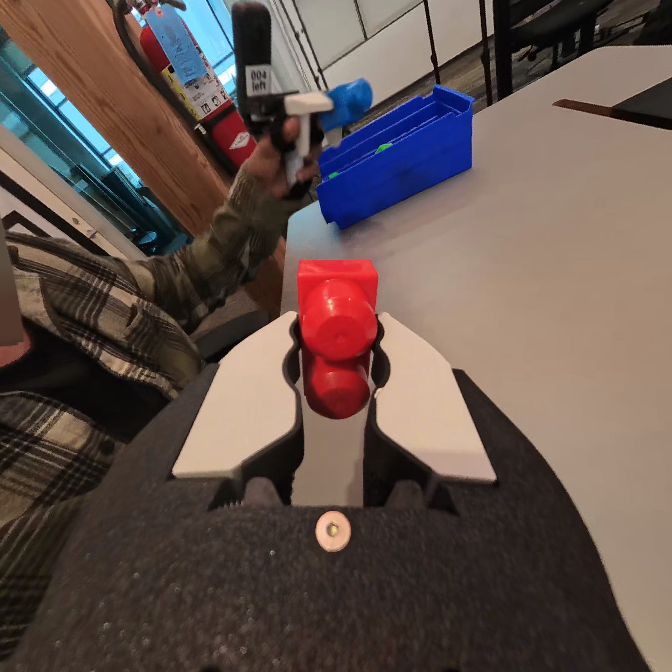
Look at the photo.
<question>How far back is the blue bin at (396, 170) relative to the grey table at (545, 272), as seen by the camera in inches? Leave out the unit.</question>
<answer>8</answer>
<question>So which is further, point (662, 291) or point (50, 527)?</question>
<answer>point (662, 291)</answer>
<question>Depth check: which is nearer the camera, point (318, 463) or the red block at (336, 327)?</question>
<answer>red block at (336, 327)</answer>
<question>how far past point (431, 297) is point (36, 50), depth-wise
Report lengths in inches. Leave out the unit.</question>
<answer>7</answer>
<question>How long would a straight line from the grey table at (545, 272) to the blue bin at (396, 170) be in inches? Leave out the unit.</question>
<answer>13</answer>
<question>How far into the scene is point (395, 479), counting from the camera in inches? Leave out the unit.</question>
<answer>3</answer>
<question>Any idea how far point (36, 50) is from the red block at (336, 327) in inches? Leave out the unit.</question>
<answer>36</answer>
